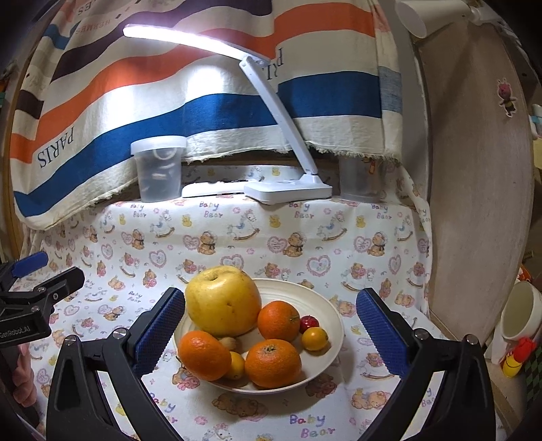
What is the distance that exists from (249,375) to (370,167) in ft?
1.013

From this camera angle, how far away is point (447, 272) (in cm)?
22.5

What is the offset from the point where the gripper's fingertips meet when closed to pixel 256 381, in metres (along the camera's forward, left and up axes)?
(0.012, 0.013, -0.092)

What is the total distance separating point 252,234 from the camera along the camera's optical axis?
0.991ft

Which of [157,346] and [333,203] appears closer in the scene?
[157,346]

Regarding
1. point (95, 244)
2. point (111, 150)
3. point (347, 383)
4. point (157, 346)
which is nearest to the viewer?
point (157, 346)

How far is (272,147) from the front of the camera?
1.237 feet

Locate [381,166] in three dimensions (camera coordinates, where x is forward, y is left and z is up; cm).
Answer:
(28.9, -17.8, 10.0)

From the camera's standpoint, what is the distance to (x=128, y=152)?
292 mm

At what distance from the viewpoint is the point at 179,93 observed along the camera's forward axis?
0.979 feet

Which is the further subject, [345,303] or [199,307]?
[345,303]

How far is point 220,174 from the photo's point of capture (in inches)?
15.66

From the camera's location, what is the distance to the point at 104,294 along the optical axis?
26.6 cm

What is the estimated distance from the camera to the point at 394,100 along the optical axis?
18.5 centimetres

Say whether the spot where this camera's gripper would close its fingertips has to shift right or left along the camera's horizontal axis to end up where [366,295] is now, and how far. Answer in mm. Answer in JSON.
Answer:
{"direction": "right", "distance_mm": 48}

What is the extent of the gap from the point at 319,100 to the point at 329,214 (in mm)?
165

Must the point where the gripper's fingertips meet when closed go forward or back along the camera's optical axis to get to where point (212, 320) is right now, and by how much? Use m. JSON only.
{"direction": "forward", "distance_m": 0.058}

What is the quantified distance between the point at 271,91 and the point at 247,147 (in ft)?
0.425

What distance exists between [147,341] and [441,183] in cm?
38.6

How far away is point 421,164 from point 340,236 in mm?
210

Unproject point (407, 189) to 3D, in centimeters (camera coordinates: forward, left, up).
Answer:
(29.6, -23.2, 6.7)

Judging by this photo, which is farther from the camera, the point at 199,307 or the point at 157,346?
the point at 199,307

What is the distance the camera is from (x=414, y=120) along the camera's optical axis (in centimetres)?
27.4

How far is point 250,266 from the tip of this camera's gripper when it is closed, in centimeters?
18.7

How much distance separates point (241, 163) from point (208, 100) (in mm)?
146

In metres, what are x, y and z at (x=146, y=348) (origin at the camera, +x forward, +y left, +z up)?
(0.062, 0.050, -0.048)

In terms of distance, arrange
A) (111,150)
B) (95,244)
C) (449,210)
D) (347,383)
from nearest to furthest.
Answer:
(347,383)
(449,210)
(111,150)
(95,244)
